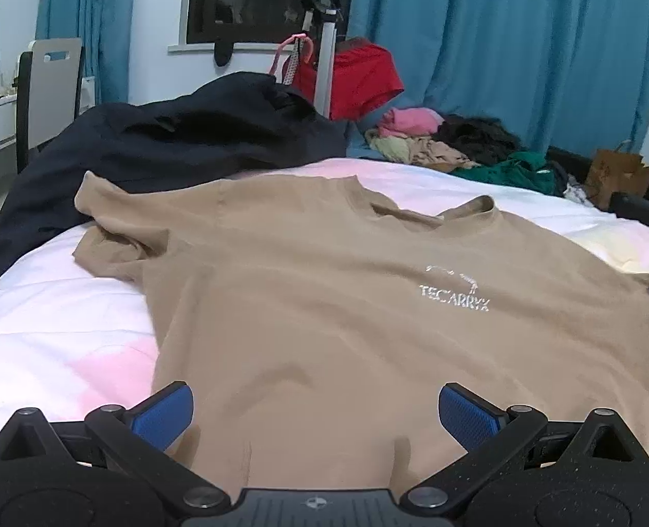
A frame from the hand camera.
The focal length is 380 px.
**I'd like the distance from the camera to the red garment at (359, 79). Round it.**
120 cm

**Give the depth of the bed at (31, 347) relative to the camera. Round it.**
21 cm

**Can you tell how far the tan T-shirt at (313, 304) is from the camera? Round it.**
27 cm

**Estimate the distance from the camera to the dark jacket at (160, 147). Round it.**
43 cm

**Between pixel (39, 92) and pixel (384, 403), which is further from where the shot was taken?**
Pixel (39, 92)

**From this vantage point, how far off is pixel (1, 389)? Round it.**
17 cm

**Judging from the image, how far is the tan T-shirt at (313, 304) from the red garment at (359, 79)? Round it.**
114 cm

